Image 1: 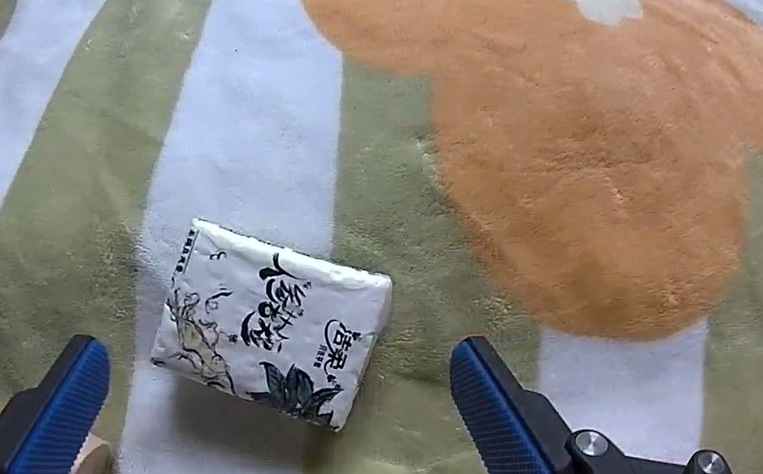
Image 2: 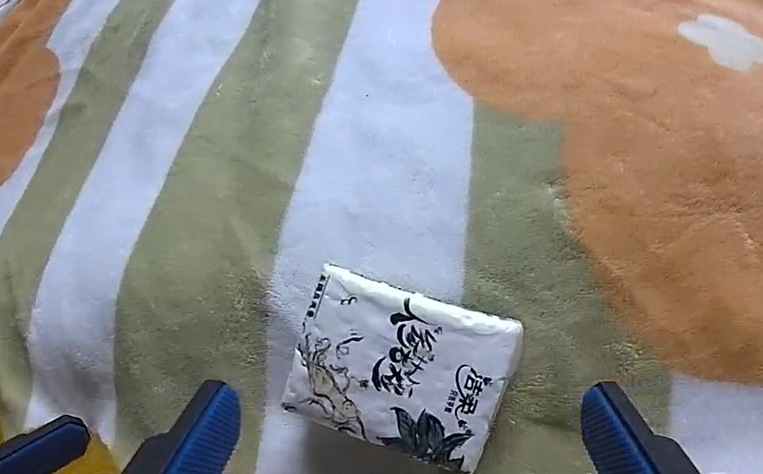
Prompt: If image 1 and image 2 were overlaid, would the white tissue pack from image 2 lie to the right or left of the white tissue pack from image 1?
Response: right

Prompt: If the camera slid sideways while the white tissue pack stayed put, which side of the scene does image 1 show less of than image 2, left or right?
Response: left

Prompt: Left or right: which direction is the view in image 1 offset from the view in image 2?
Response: right

